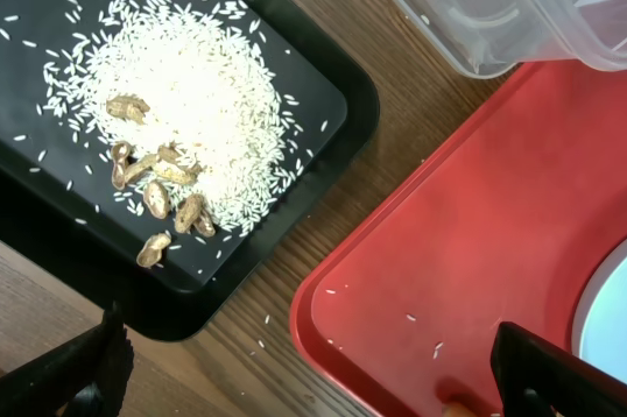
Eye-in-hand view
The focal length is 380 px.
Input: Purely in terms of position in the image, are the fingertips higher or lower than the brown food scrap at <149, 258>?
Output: Lower.
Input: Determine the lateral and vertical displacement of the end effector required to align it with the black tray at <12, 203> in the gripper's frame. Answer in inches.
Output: Left 6.8 in, down 0.8 in.
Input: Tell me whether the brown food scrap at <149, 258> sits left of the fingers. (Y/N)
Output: Y.
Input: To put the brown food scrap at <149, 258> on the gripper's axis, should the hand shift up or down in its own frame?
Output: Down.
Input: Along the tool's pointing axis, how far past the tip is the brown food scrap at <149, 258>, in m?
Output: ~0.129 m.
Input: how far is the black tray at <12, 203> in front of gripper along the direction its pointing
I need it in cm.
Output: ~12.4 cm.
